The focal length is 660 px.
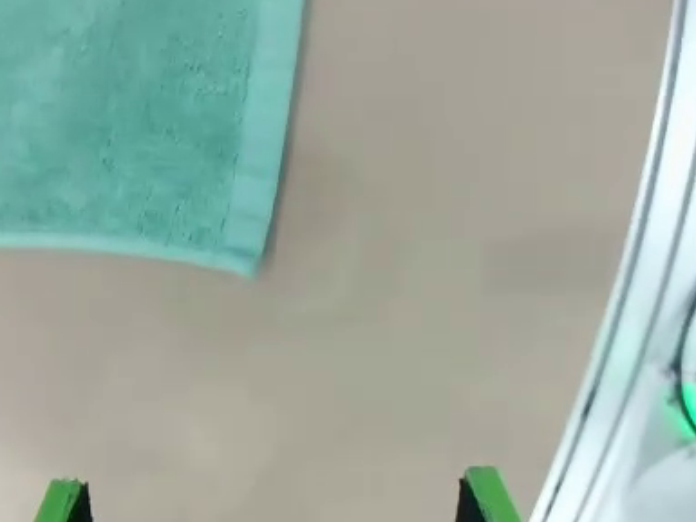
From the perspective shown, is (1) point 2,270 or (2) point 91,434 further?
(2) point 91,434

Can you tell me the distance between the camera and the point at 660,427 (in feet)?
1.518

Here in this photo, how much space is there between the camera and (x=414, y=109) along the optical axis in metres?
0.247

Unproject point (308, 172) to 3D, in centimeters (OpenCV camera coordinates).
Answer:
(-1.5, -3.5, 25.7)

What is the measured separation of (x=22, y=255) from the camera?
269mm

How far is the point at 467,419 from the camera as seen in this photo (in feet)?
0.985

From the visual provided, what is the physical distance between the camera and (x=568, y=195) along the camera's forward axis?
259mm

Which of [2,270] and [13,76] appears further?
[2,270]

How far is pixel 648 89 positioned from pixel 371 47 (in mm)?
113

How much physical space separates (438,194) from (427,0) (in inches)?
2.99

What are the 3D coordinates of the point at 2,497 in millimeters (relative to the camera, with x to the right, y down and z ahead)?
(-199, 137, 326)

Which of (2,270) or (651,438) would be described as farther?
(651,438)

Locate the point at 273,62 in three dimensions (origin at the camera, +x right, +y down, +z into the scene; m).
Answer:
(-0.027, -0.075, 0.240)

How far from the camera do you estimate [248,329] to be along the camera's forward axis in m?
0.283

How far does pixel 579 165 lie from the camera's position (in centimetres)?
25.4

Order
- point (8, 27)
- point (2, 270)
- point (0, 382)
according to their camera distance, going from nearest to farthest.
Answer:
1. point (8, 27)
2. point (2, 270)
3. point (0, 382)

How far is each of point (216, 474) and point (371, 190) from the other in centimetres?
16.4

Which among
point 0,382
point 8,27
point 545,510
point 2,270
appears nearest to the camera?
point 8,27

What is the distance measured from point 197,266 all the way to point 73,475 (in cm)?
14.8

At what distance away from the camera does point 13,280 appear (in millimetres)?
274

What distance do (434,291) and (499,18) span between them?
0.376 ft

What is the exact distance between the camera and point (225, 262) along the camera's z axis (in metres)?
0.271

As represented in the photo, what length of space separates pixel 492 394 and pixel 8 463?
0.260m
